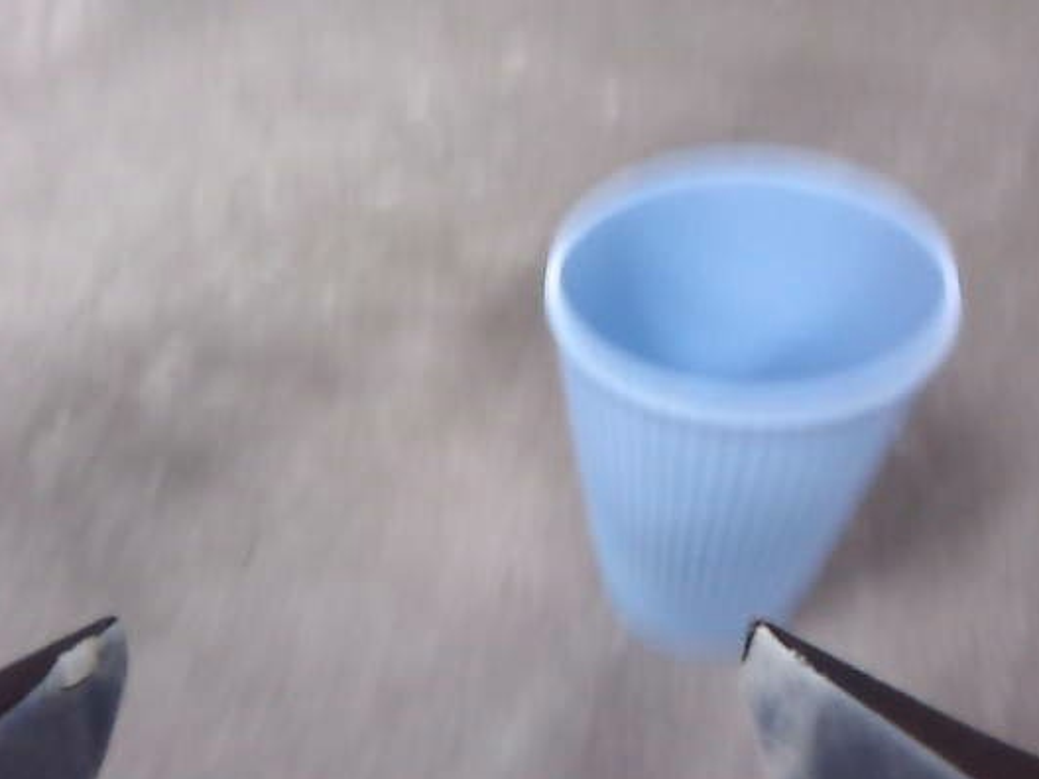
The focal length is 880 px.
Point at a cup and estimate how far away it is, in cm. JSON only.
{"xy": [752, 303], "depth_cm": 23.0}
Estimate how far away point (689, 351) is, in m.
0.244
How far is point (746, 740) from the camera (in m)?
0.234
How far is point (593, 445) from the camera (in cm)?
20.8
